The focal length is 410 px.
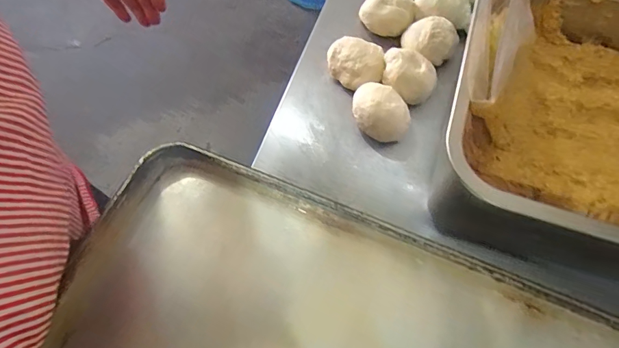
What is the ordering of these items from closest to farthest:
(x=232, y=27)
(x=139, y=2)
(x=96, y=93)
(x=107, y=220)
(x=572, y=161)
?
(x=107, y=220), (x=572, y=161), (x=139, y=2), (x=96, y=93), (x=232, y=27)

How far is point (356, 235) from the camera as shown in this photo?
0.406 m

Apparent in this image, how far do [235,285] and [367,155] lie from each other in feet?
0.732

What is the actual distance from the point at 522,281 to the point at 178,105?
4.296 feet

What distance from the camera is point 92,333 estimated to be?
0.368 meters

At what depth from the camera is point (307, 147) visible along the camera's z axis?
20.73 inches

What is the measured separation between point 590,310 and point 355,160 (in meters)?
0.277

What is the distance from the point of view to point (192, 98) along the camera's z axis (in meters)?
1.469

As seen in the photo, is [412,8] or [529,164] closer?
[529,164]

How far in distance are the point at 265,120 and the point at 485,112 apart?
1.085m

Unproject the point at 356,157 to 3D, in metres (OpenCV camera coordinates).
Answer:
(0.058, -0.020, 0.508)

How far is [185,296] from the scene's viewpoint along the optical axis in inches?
15.43

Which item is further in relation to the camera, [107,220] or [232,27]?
[232,27]

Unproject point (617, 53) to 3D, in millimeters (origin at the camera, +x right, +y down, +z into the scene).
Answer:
(332, -129, 442)

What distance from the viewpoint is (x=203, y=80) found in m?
1.512

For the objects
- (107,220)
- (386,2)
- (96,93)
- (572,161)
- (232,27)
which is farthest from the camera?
(232,27)

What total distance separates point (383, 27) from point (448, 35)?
0.086 m

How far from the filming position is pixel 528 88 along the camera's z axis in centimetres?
44.2

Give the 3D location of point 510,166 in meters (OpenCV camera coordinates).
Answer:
(0.216, -0.008, 0.442)

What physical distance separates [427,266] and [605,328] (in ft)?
0.532

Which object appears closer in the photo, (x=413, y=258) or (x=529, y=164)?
(x=413, y=258)

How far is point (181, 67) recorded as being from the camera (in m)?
1.544

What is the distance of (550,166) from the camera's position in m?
0.435
